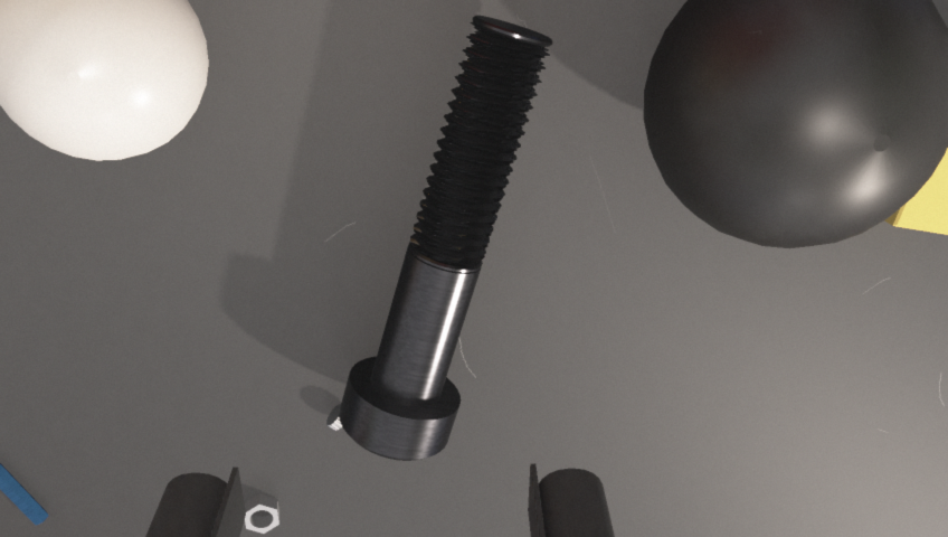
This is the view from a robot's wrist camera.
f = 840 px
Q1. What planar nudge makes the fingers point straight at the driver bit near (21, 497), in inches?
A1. About 4.3 inches left and 3.0 inches down.

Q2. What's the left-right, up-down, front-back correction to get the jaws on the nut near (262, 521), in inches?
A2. Move the gripper 1.9 inches left, 3.8 inches down and 3.5 inches forward.

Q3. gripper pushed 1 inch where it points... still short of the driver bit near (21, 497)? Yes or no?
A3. yes

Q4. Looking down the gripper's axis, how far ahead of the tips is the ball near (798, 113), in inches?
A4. Estimated 2.3 inches.

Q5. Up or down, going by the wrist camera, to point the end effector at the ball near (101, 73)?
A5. The answer is up.

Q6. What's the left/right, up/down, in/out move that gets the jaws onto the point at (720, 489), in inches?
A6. Go 3.9 inches right, 4.4 inches down and 4.5 inches forward.

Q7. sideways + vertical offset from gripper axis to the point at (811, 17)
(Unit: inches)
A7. About 3.1 inches right and 2.2 inches up.

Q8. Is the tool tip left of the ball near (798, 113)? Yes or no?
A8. yes

